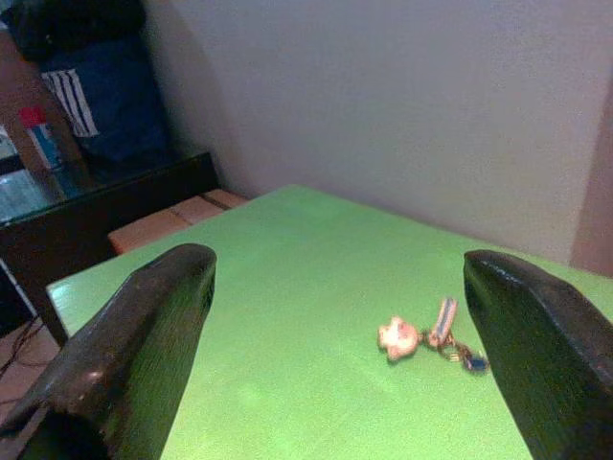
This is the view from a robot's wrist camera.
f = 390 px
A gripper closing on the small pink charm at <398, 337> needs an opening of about 3.3cm.
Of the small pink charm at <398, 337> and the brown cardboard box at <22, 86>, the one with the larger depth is the brown cardboard box.
